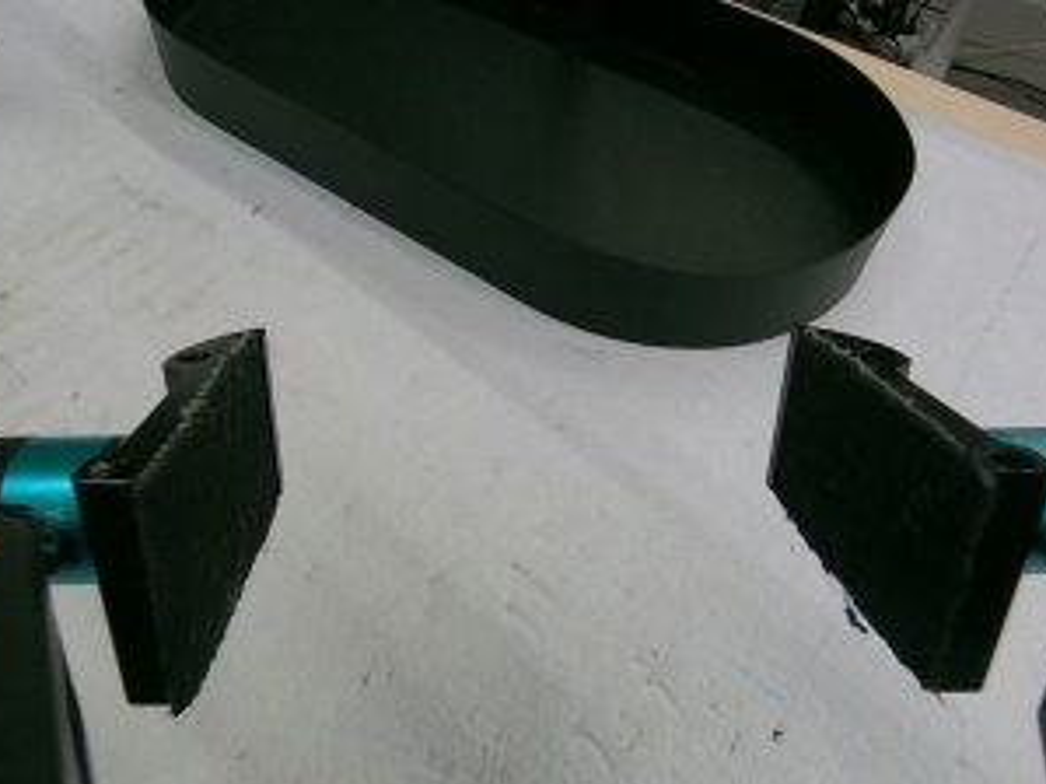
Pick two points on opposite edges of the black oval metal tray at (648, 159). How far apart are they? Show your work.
Actual size ≈ 19.6 cm
Opposite edges: (302, 173), (911, 173)
Apparent size = 911 - 302 = 609 px
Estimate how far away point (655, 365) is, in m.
0.22
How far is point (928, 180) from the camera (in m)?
0.28
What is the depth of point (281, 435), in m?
0.20
